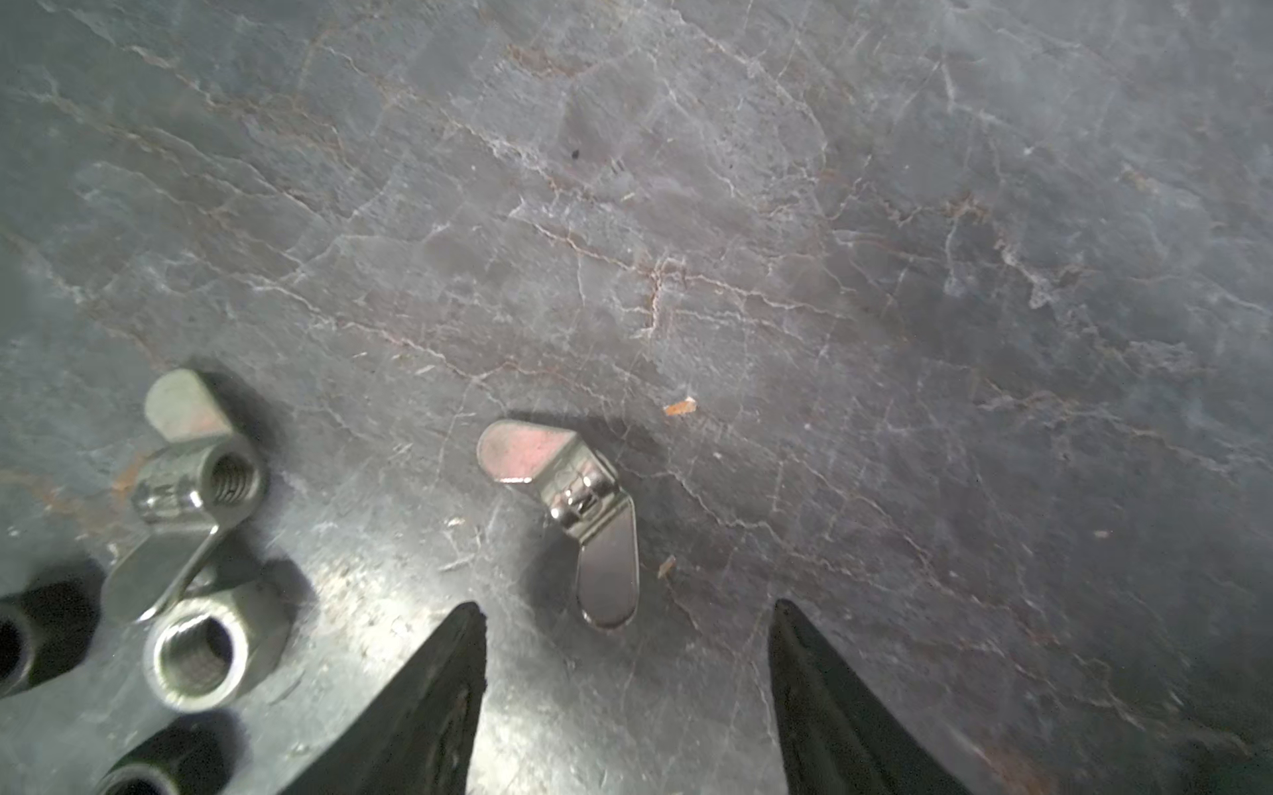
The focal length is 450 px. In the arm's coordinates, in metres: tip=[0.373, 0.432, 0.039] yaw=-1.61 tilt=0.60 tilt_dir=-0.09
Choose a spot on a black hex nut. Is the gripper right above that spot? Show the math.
Black hex nut: at (174, 763)
Where the gripper would land: (618, 609)
Offset right in the image ~ -0.101 m
Offset up in the image ~ -0.030 m
Image right, in the arm's axes = (cos(yaw), sin(yaw)) = (cos(-1.61), sin(-1.61)) = (-0.039, -0.999)
Image up, in the arm's axes = (-sin(yaw), cos(yaw)) = (0.999, -0.039)
Move = offset right * image right + offset up * image up = -0.101 * (-0.039, -0.999) + (-0.030) * (0.999, -0.039) = (-0.026, 0.102) m
Target = tip + move = (0.373, 0.432) + (-0.026, 0.102) = (0.347, 0.534) m
Length of the move = sqrt((-0.026)**2 + 0.102**2) = 0.105 m
Lined up (within 0.02 m)? 0.105 >= 0.02, so no
